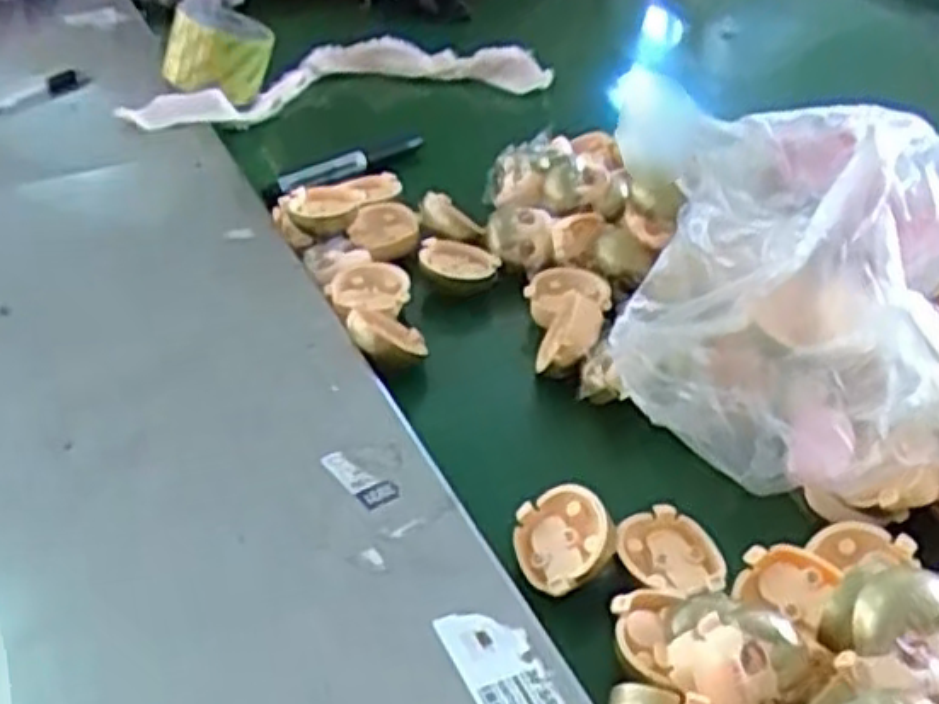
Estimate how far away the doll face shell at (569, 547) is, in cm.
48.4
